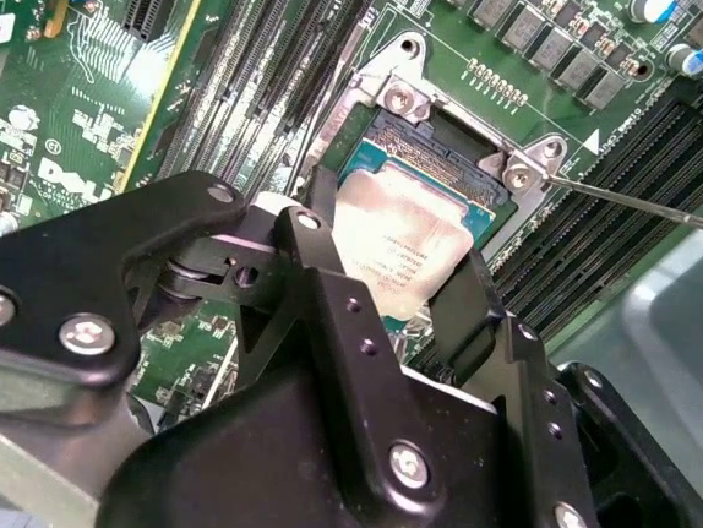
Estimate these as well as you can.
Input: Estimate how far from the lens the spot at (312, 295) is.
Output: 8.5 cm
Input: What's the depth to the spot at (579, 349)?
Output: 19.0 cm
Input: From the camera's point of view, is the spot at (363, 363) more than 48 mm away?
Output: yes
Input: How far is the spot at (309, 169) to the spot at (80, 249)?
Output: 9.6 cm
